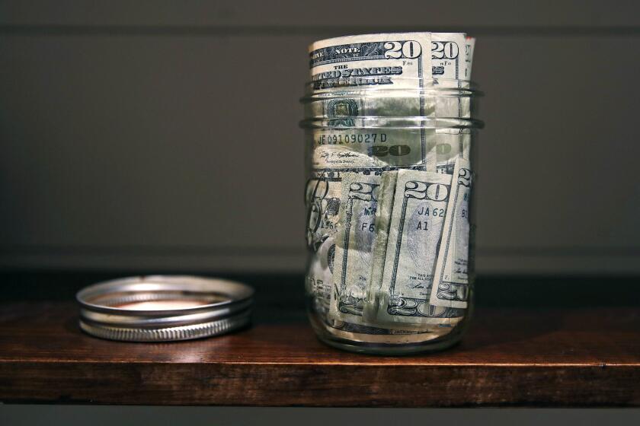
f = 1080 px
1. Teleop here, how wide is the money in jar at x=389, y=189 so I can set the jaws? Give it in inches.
approximately 3.0in
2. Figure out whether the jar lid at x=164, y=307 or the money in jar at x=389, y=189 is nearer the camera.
the money in jar
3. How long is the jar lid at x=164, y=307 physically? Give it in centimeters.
approximately 8.6cm
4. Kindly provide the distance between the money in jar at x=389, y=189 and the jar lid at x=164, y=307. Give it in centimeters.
approximately 14.7cm
